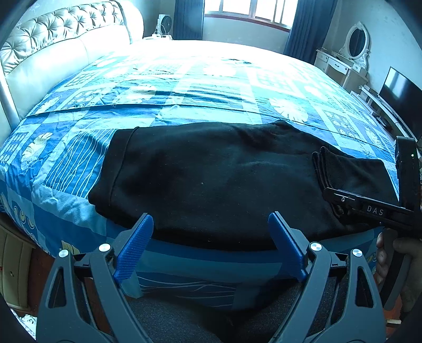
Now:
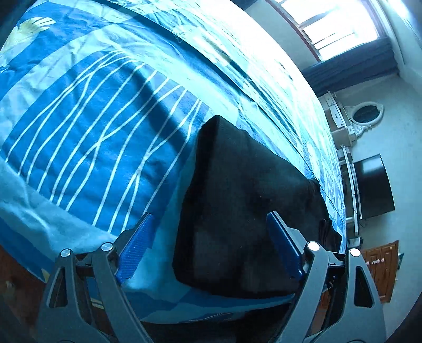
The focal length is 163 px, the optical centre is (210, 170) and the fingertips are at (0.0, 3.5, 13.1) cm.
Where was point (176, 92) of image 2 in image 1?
[108, 133]
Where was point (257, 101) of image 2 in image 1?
[180, 102]
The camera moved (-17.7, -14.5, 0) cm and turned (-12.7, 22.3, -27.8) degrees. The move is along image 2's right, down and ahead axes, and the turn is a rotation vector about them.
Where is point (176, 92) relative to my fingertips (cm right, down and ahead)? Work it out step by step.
In image 1: (108, 133)
Lens distortion: too large to triangulate
Estimated depth ≈ 15.2 cm
Right of the camera ≈ -3.6 cm
Down from the camera ≈ -8.1 cm
Offset = (right, down, depth) - fingertips = (-3.6, -8.1, 15.2) - (0.0, 3.5, 13.1) = (-3.6, -11.6, 2.1) cm
Between the fingers? no
